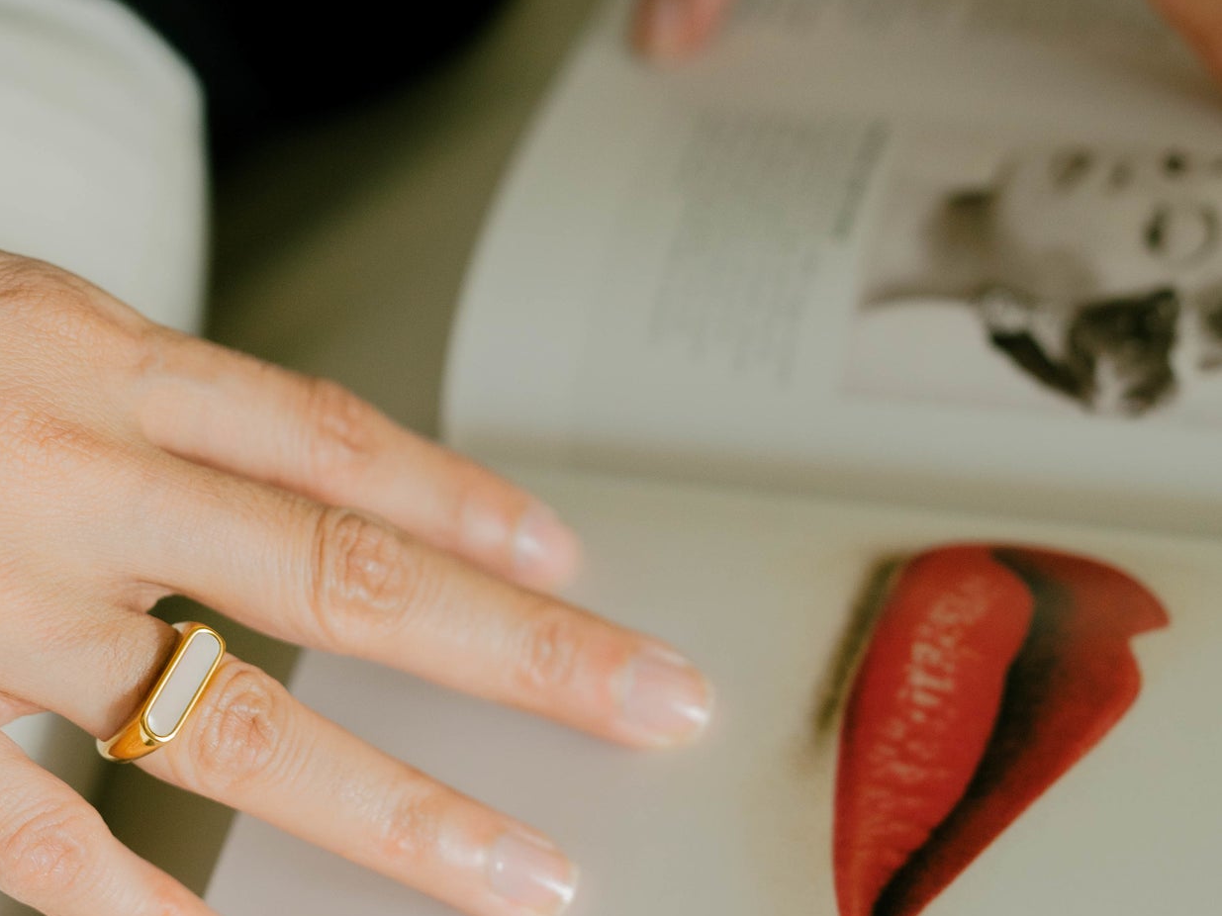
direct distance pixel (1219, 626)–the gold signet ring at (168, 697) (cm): 12.6
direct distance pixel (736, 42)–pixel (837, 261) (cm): 7.0
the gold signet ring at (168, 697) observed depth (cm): 26.6
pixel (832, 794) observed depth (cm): 26.8
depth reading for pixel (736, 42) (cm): 37.9
